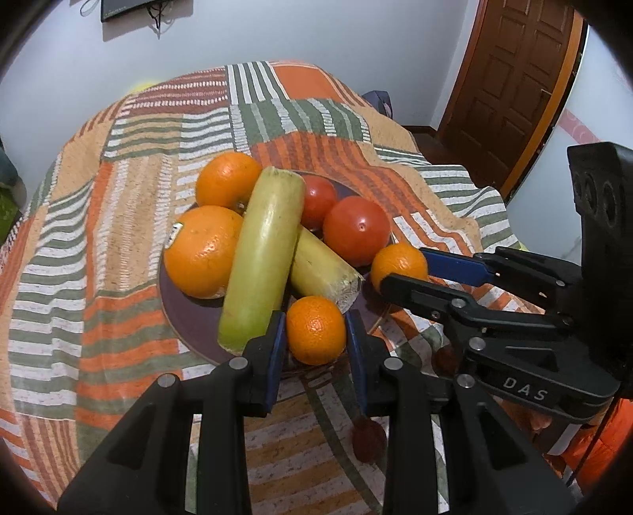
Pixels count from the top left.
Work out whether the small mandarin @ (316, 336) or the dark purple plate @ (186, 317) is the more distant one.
the dark purple plate
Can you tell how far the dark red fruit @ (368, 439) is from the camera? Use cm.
10.6 cm
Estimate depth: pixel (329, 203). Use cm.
18.2 cm
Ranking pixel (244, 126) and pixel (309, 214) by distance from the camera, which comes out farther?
pixel (244, 126)
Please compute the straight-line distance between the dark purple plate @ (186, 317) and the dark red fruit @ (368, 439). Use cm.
14.4 cm
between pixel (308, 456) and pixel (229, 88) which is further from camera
pixel (229, 88)
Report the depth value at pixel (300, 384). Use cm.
14.2 cm
